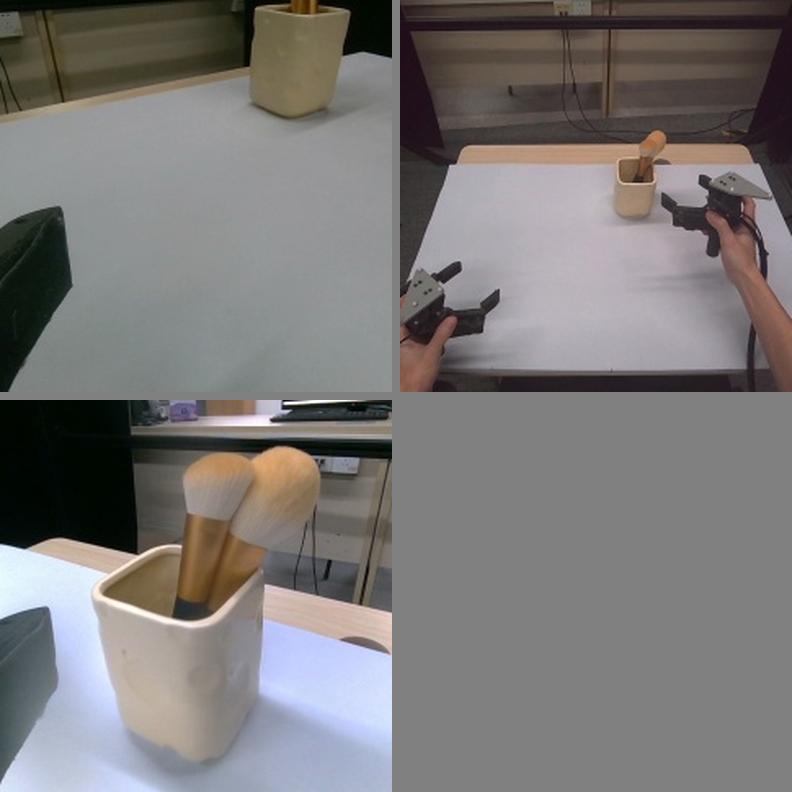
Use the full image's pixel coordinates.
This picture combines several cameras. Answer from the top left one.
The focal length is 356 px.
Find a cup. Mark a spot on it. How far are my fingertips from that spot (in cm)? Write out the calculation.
Where the fingertips would meet: at (229, 219), depth: about 11.4 cm
Cup: at (297, 56), depth: about 36.3 cm
Forward = object depth - fingertip depth = 36.3 - 11.4 = 24.9 cm
Right of the fingertips: about 9.1 cm
Down from the fingertips: about -15.1 cm
Total distance = sqrt(forward^2 + right^2 + down^2) = sqrt(24.9^2 + 9.1^2 + (-15.1)^2) = 30.5 cm
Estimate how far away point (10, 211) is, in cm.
26.3
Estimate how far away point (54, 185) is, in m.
0.292
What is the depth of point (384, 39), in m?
1.035
